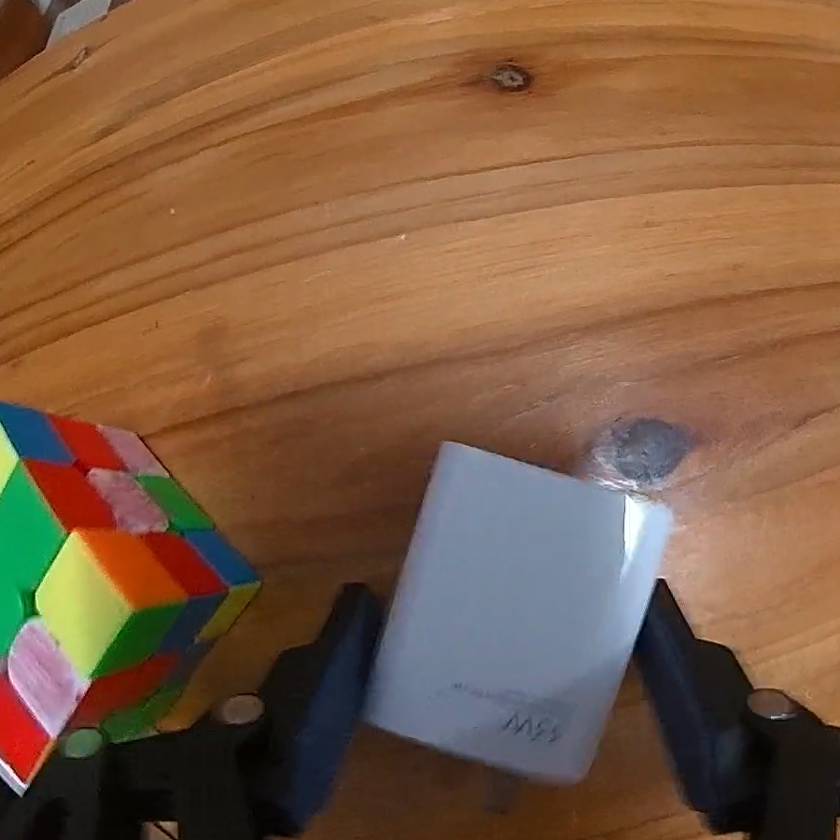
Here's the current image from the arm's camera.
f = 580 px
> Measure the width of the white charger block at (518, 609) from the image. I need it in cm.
Probably around 4.2 centimeters.
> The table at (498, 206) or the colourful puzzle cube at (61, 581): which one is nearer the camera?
The closer one is the colourful puzzle cube.
